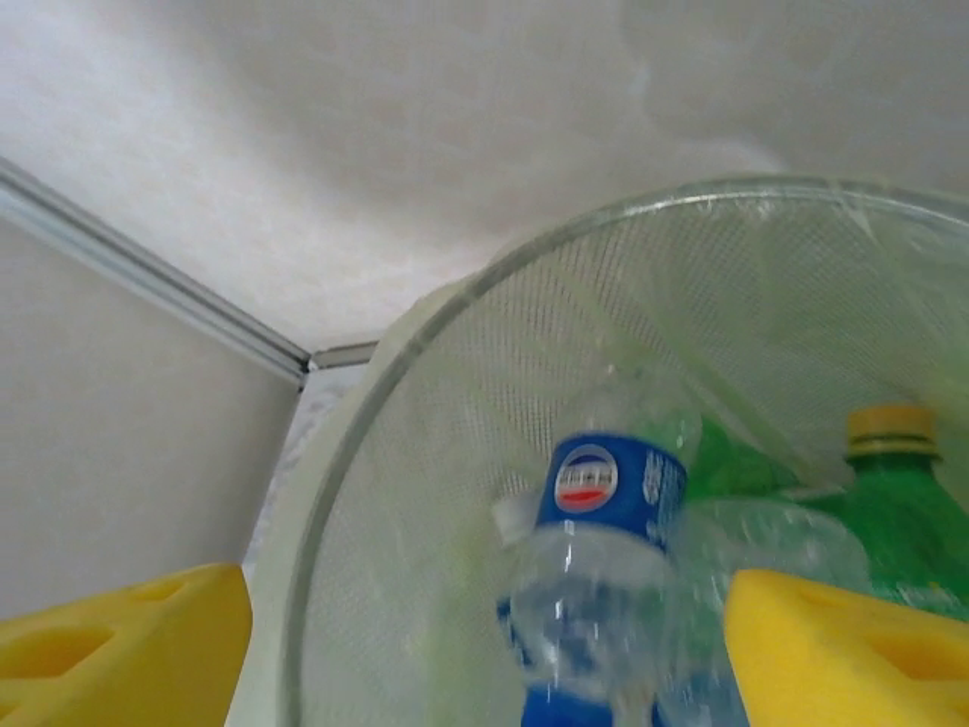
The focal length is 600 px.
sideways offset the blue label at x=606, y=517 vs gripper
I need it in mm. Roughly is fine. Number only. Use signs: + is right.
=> +43
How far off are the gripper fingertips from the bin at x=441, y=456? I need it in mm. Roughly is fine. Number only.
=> 184
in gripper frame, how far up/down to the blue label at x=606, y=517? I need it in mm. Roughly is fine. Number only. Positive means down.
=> +69
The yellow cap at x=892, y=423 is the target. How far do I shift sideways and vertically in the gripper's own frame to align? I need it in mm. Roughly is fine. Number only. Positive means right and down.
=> +159, +45
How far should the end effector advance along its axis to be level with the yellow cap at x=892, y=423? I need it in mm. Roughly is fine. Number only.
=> 135
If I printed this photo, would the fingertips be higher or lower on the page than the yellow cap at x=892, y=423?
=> lower
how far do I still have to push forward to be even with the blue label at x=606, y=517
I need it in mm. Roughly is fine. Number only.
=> 107
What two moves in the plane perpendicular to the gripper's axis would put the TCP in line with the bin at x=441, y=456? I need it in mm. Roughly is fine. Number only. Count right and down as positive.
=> -22, +80
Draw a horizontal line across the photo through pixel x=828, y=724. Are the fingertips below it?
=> no
